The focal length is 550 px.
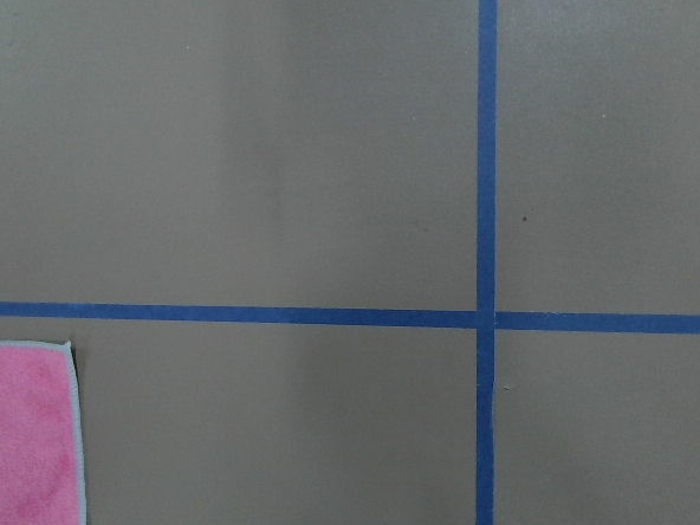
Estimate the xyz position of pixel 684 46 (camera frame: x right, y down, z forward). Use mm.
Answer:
(177, -114, 290)

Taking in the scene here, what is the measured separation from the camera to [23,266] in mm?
379

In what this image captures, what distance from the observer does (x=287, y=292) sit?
0.339m

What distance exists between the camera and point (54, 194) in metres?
0.373

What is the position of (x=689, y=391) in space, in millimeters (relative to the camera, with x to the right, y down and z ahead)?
(181, 69, 293)

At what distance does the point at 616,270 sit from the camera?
299 mm

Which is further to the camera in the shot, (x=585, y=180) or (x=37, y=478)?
(x=37, y=478)

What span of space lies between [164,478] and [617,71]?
369 millimetres

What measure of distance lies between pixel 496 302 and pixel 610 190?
0.283 ft

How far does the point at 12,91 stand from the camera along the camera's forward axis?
14.92 inches

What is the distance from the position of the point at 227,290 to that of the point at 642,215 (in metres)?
0.245

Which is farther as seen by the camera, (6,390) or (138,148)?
(6,390)

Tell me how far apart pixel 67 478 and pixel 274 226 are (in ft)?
0.753

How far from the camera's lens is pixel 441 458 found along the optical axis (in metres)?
0.321

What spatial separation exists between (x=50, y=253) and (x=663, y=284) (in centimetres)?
38.5

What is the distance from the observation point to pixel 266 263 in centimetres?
34.1

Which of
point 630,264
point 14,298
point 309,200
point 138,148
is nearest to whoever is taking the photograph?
point 630,264

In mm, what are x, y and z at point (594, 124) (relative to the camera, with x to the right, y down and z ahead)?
(134, -75, 300)

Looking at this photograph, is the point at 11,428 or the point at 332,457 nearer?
the point at 332,457

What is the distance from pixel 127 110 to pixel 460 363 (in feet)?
0.883

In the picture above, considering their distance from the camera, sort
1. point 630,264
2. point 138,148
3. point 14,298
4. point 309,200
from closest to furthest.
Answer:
1. point 630,264
2. point 309,200
3. point 138,148
4. point 14,298

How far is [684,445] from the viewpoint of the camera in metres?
0.294

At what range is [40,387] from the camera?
1.234 ft
